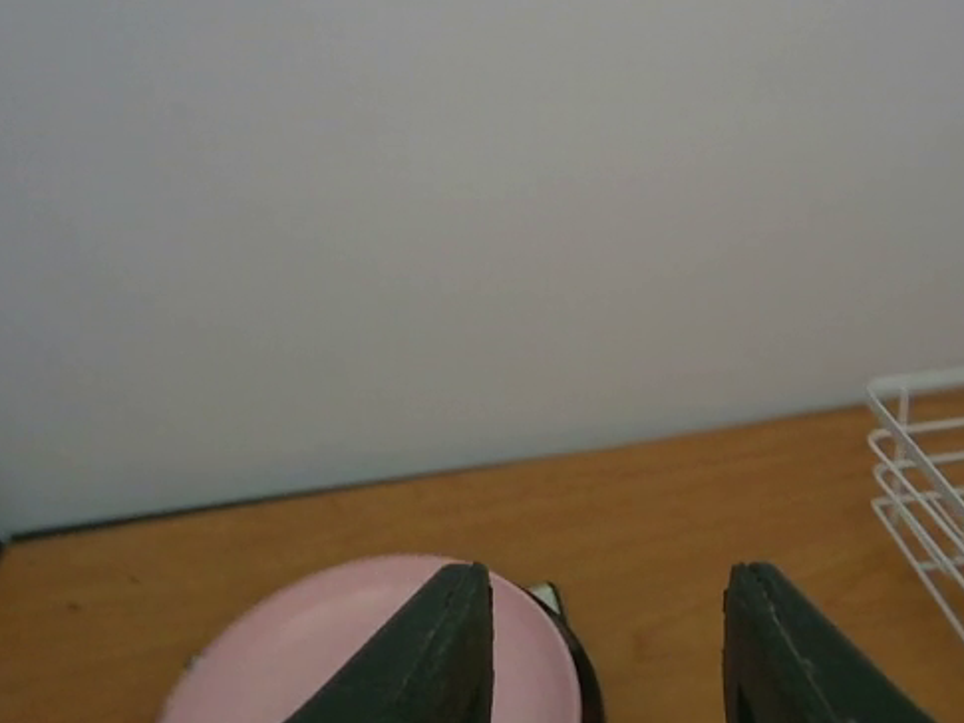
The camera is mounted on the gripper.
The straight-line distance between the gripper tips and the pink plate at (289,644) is 40 centimetres.
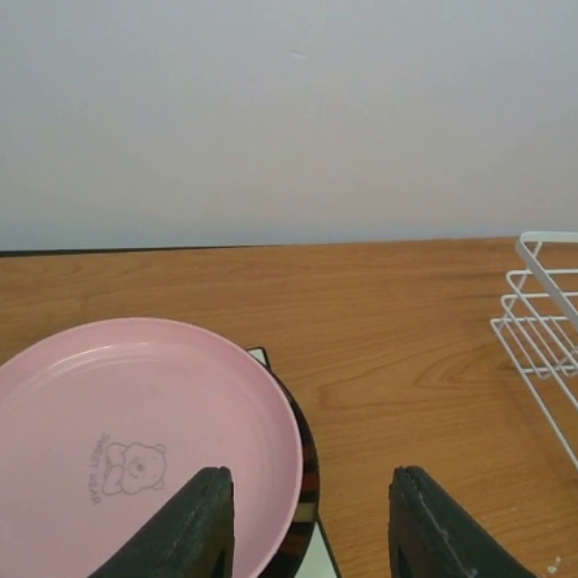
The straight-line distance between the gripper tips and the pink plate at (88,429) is 27 centimetres.
